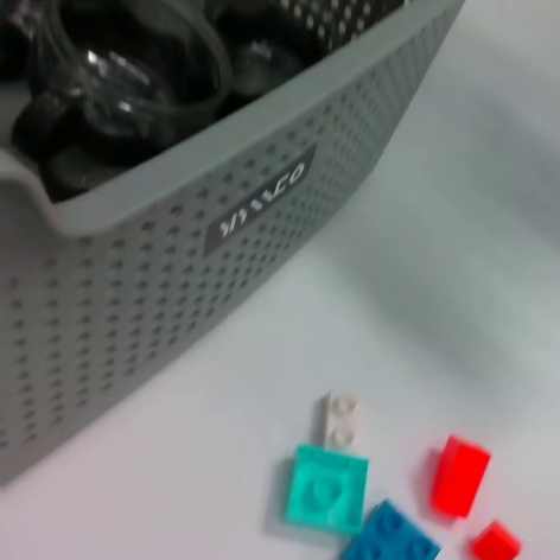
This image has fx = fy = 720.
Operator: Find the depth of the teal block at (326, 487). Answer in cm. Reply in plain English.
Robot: The camera sees the teal block at (326, 487) at a depth of 31 cm.
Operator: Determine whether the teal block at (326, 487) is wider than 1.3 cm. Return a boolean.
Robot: true
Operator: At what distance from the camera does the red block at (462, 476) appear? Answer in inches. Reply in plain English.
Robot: Looking through the camera, the red block at (462, 476) is about 13 in away.
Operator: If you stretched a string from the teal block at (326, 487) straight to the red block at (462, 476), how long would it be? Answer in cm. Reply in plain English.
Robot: Going straight from the teal block at (326, 487) to the red block at (462, 476) covers 6 cm.
